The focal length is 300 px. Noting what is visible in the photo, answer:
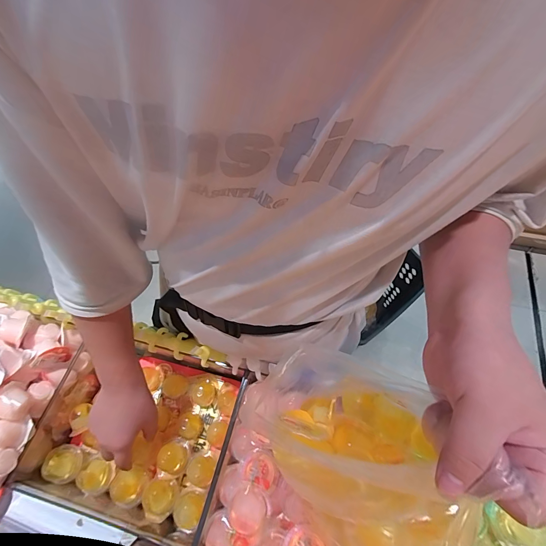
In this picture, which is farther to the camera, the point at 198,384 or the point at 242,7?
the point at 198,384

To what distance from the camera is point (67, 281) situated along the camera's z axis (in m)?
0.36

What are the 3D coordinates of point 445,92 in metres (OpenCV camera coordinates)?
(0.093, -0.097, 0.162)

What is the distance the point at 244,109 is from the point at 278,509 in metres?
0.45

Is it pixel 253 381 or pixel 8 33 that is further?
pixel 253 381

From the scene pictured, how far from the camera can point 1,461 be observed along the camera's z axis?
0.44m

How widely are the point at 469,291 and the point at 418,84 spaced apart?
16.1 centimetres

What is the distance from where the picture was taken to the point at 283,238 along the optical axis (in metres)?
0.24

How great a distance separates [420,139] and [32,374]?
24.95 inches

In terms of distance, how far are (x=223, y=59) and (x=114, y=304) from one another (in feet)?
1.10

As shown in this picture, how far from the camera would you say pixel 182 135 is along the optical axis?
18.3cm

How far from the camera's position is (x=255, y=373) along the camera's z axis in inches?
19.35

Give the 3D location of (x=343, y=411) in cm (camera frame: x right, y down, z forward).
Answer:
(8.4, 16.4, 35.7)

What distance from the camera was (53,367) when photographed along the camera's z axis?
0.52 metres

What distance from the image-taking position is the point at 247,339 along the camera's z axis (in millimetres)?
374

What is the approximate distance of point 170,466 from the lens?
47.8 cm

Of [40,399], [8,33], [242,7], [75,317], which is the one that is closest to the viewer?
[242,7]

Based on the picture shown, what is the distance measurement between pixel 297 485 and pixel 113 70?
361 millimetres

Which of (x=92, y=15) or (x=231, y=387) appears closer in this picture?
(x=92, y=15)

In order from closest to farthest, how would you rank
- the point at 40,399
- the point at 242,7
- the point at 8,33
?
the point at 242,7
the point at 8,33
the point at 40,399

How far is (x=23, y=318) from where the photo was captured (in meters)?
0.54

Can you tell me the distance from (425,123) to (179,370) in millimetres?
584

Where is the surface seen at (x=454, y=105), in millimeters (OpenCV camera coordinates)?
(101, -93, 168)
